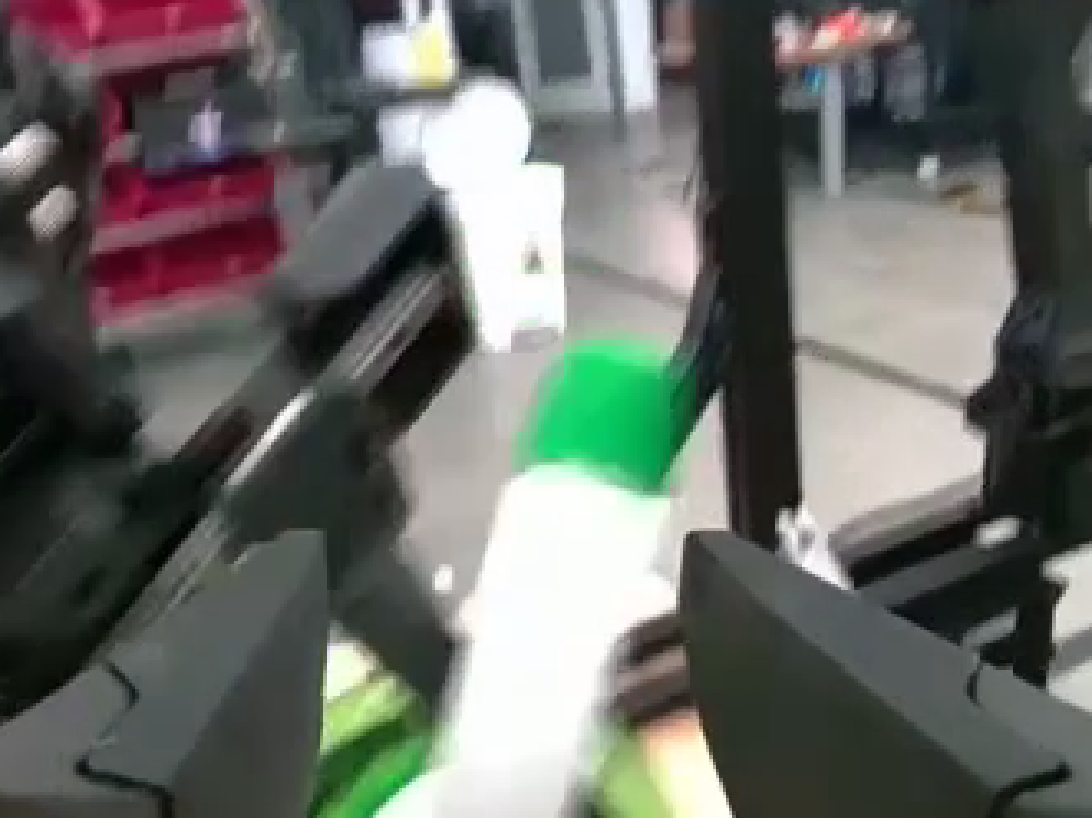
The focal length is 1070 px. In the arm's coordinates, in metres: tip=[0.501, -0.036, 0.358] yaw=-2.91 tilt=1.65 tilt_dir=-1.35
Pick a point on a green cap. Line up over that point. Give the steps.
Green cap: pixel (608, 427)
Going straight down, the gripper lands at: (513, 588)
Error right in the image ~ 0.012 m
Error up in the image ~ 0.000 m
Image right, in the arm's axes = (cos(yaw), sin(yaw)) = (cos(-2.91), sin(-2.91)) = (-0.973, -0.230)
Image up, in the arm's axes = (-sin(yaw), cos(yaw)) = (0.230, -0.973)
Move = error right * image right + error up * image up = 0.012 * (-0.973, -0.230) + 0.000 * (0.230, -0.973) = (-0.012, -0.003) m
New position = tip + move = (0.501, -0.036) + (-0.012, -0.003) = (0.489, -0.039) m
Length of the move = sqrt((-0.012)**2 + (-0.003)**2) = 0.012 m
Lined up before moving (within 0.02 m)? 0.012 < 0.02, so yes
